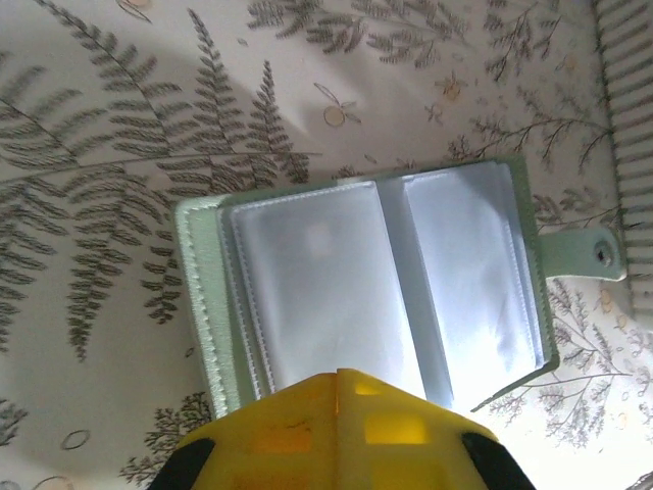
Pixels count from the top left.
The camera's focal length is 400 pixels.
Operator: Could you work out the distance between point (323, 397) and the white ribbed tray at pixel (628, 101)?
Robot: ~25.0 centimetres.
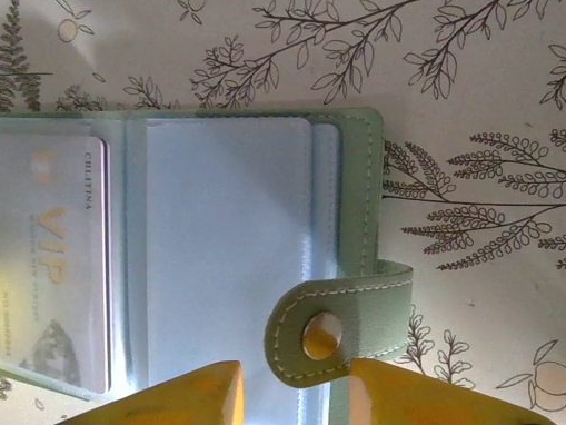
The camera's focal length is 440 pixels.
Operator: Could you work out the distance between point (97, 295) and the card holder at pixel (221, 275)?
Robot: ~4.6 centimetres.
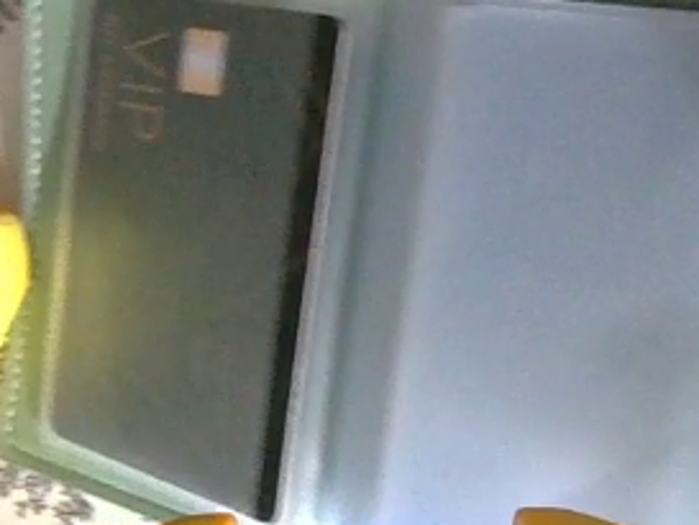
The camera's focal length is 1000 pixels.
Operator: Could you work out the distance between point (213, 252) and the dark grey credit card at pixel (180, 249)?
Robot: ~0.7 centimetres.
